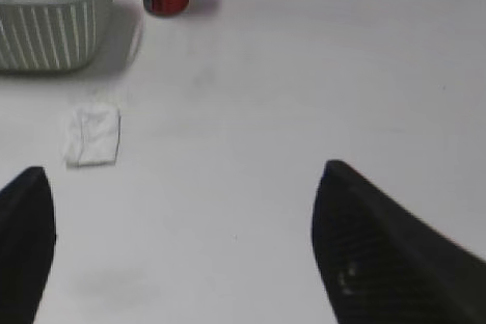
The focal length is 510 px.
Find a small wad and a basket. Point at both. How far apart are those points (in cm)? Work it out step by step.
Small wad: pixel (90, 135), depth ≈ 45.9 cm
Basket: pixel (14, 26), depth ≈ 46.5 cm
Difference in the image plane ≈ 12.1 cm
Depth difference = 46.5 − 45.9 = 0.6 cm
Straight-line distance = √(difference in the image plane² + depth difference²) = √(12.1² + 0.6²) = 12.1 cm
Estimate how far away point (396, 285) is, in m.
0.081
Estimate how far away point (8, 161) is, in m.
0.441
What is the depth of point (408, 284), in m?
0.077
